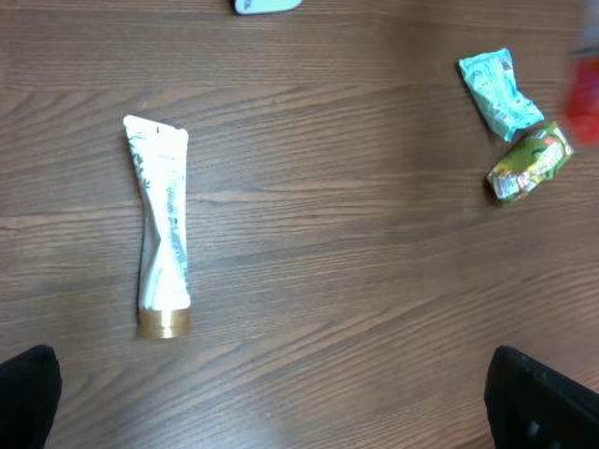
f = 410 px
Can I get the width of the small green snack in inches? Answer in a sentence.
The width of the small green snack is 2.4 in.
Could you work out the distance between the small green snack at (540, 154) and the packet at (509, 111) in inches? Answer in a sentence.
The small green snack at (540, 154) and the packet at (509, 111) are 2.8 in apart.
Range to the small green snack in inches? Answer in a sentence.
From the lens, the small green snack is about 21.1 in away.
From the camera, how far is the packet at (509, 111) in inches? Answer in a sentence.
The depth of the packet at (509, 111) is 21.7 in.
